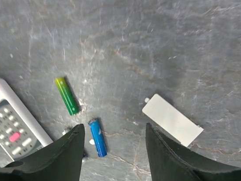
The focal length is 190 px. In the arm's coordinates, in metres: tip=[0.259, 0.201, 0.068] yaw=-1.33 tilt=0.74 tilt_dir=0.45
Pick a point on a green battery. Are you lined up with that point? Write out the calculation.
Green battery: at (67, 95)
Where the gripper would land if lowered vertically: (125, 112)
Offset right in the image ≈ -0.062 m
Offset up in the image ≈ 0.019 m
Image right, in the arm's axes = (cos(yaw), sin(yaw)) = (cos(-1.33), sin(-1.33)) = (0.238, -0.971)
Image up, in the arm's axes = (-sin(yaw), cos(yaw)) = (0.971, 0.238)
Move = offset right × image right + offset up × image up = -0.062 × (0.238, -0.971) + 0.019 × (0.971, 0.238) = (0.004, 0.065) m
Target = tip + move = (0.259, 0.201) + (0.004, 0.065) = (0.263, 0.266) m
Distance to move = √(0.004² + 0.065²) = 0.065 m
Lined up (within 0.02 m)? 0.065 ≥ 0.02, so no
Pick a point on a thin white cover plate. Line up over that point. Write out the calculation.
Thin white cover plate: at (172, 120)
Where the gripper would land if lowered vertically: (125, 112)
Offset right in the image ≈ 0.049 m
Offset up in the image ≈ -0.006 m
Image right, in the arm's axes = (cos(yaw), sin(yaw)) = (cos(-1.33), sin(-1.33)) = (0.238, -0.971)
Image up, in the arm's axes = (-sin(yaw), cos(yaw)) = (0.971, 0.238)
Move = offset right × image right + offset up × image up = 0.049 × (0.238, -0.971) + (-0.006) × (0.971, 0.238) = (0.006, -0.049) m
Target = tip + move = (0.259, 0.201) + (0.006, -0.049) = (0.265, 0.152) m
Distance to move = √(0.006² + (-0.049)²) = 0.049 m
Already lined up (within 0.02 m)? 0.049 ≥ 0.02, so no
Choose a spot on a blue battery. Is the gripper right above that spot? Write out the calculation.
Blue battery: at (97, 137)
Where the gripper would land if lowered vertically: (125, 112)
Offset right in the image ≈ -0.030 m
Offset up in the image ≈ -0.028 m
Image right, in the arm's axes = (cos(yaw), sin(yaw)) = (cos(-1.33), sin(-1.33)) = (0.238, -0.971)
Image up, in the arm's axes = (-sin(yaw), cos(yaw)) = (0.971, 0.238)
Move = offset right × image right + offset up × image up = -0.030 × (0.238, -0.971) + (-0.028) × (0.971, 0.238) = (-0.034, 0.022) m
Target = tip + move = (0.259, 0.201) + (-0.034, 0.022) = (0.225, 0.223) m
Distance to move = √((-0.034)² + 0.022²) = 0.040 m
Lined up (within 0.02 m)? 0.040 ≥ 0.02, so no
